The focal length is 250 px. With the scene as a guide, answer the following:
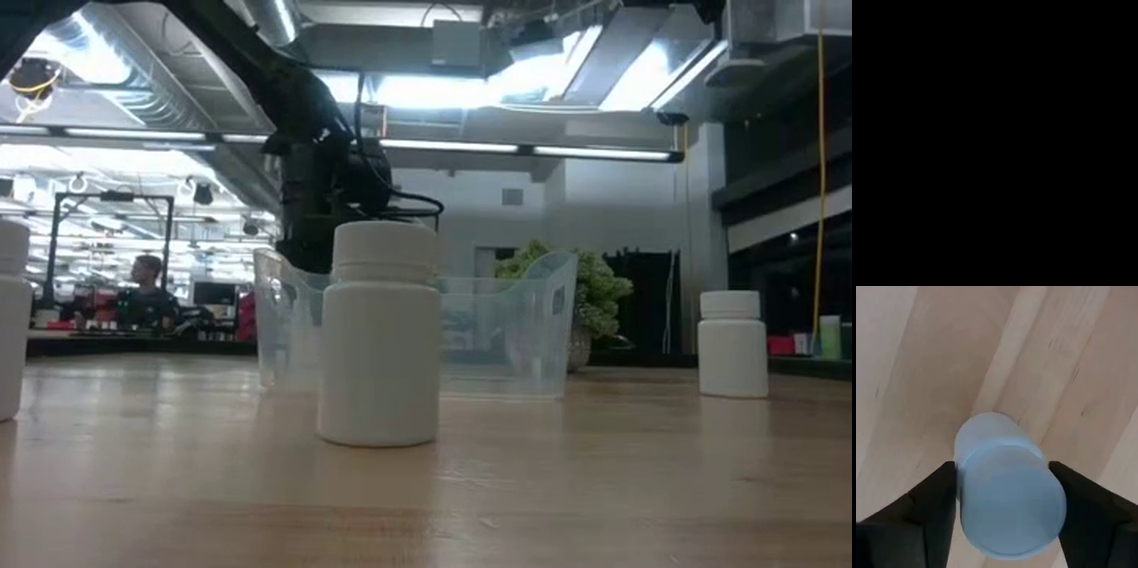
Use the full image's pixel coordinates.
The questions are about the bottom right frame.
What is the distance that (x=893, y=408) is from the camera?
135mm

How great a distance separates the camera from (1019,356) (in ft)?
0.46

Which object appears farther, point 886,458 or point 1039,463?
point 886,458

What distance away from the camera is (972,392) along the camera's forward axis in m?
0.14

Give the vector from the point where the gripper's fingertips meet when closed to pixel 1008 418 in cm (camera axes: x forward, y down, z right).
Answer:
(3.3, -2.5, 0.3)

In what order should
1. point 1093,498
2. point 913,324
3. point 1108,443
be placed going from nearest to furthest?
point 1093,498, point 913,324, point 1108,443

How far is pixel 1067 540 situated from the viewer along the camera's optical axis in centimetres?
8.5

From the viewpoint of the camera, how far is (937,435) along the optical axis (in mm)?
142

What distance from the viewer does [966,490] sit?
83 mm

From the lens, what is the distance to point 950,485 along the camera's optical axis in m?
0.08

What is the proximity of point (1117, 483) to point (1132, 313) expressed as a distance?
10.2cm

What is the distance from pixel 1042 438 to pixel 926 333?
8.7 cm

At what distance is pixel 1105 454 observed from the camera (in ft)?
0.53

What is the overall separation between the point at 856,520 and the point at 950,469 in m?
0.10

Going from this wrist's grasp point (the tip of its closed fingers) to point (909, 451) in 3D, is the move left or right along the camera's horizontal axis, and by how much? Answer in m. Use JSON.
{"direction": "left", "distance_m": 0.054}

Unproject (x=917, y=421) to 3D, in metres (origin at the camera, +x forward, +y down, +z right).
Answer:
(0.139, -0.003, -0.044)

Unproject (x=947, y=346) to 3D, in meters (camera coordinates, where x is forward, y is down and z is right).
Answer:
(0.132, -0.042, -0.026)

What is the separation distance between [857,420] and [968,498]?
89 mm

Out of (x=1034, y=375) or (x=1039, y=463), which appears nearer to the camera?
(x=1039, y=463)

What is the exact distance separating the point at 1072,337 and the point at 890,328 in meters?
0.10

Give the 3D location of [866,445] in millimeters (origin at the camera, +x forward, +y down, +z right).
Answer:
(137, 10, -73)

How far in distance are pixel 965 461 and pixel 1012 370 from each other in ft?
0.22

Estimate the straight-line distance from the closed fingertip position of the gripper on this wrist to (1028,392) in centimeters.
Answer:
5.5

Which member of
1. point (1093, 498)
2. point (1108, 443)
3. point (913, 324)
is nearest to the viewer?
point (1093, 498)

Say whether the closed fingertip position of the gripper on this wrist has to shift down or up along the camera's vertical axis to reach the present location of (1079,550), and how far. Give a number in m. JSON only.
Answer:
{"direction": "down", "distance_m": 0.017}

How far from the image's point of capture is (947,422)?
0.14 meters

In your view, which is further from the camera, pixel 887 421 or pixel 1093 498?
pixel 887 421
